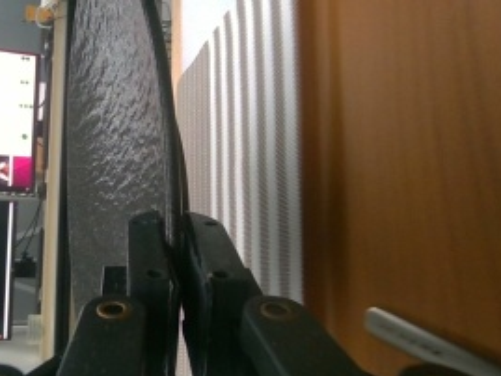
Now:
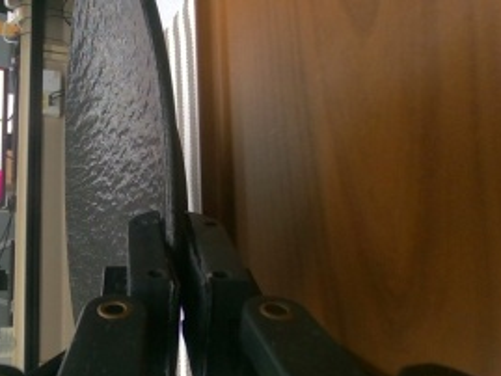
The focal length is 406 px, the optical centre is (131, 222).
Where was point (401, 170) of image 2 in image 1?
out of view
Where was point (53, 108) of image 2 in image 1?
hidden
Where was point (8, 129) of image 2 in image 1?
[39, 116]
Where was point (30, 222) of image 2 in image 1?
[63, 209]
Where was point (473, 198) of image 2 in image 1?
out of view
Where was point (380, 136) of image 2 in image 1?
out of view
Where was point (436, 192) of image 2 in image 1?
out of view
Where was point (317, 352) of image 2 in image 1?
on the gripper
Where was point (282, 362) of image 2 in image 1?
on the gripper
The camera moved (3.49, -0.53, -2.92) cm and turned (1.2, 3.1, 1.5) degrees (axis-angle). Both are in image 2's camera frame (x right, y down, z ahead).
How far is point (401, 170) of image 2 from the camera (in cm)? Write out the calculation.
Same point in image 1: out of view, so can't triangulate
Depth by eye ≈ 13.4 cm
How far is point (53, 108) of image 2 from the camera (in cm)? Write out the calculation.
Same point in image 1: hidden, so can't triangulate
Depth by eye ≈ 151.6 cm
